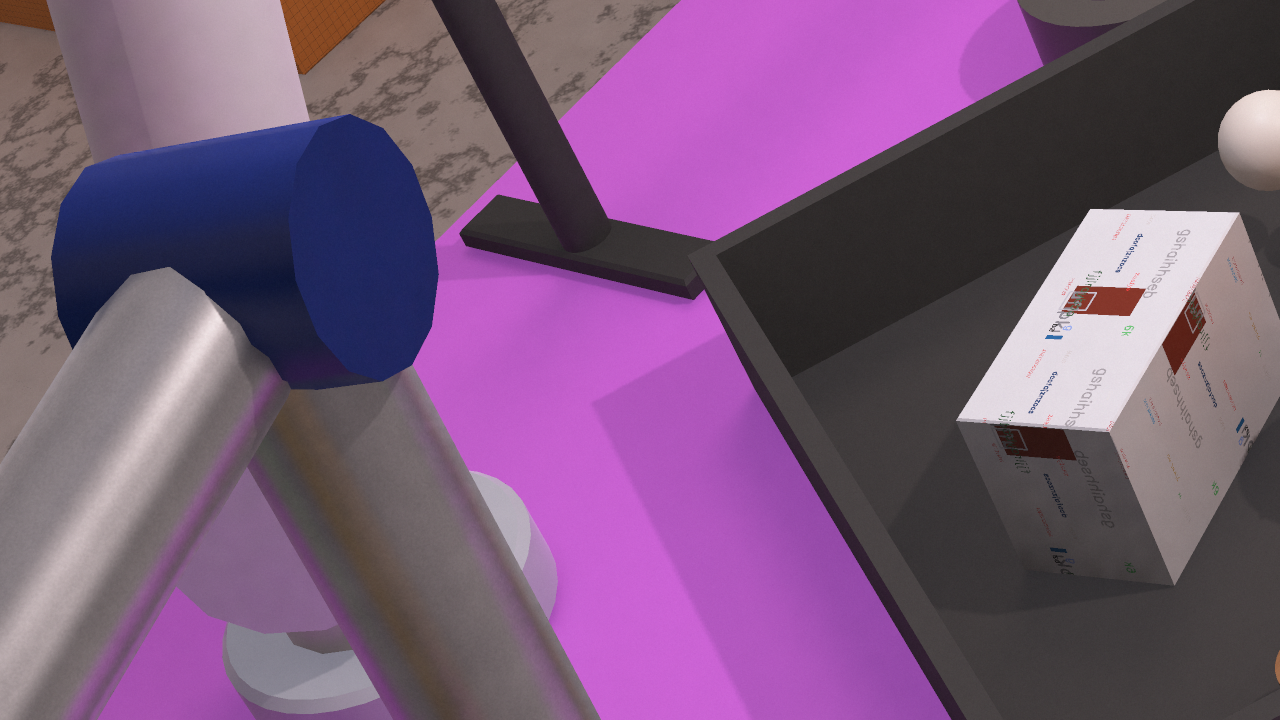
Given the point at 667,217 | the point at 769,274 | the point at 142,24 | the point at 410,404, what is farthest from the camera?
the point at 667,217

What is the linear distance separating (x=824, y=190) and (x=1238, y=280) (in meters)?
0.202

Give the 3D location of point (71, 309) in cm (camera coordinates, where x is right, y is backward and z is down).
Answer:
(-13.2, -74.6, -1.2)

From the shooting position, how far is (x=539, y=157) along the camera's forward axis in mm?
1453

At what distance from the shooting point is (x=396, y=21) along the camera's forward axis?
3.801 metres

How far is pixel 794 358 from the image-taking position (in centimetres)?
135.4

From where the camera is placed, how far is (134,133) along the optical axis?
3.764 feet

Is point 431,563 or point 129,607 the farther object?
point 431,563

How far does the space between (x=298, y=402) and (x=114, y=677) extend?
3.26 inches

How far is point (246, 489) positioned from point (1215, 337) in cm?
36.6

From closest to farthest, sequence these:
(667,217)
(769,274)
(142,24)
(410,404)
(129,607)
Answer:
(129,607) → (410,404) → (142,24) → (769,274) → (667,217)

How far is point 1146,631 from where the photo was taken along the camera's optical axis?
115.3 cm

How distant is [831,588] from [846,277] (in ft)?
0.511

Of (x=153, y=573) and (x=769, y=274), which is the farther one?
(x=769, y=274)

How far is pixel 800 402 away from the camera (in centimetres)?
121.8

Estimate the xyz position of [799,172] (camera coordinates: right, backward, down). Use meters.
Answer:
(0.074, -1.484, -0.087)

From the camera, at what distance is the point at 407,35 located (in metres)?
3.762

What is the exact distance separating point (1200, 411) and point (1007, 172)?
0.649 feet

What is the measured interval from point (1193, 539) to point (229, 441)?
53.9cm

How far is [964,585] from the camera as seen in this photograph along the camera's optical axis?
1212mm

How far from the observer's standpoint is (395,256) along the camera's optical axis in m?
0.754

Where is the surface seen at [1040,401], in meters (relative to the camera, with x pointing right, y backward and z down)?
(0.144, -1.149, 0.015)
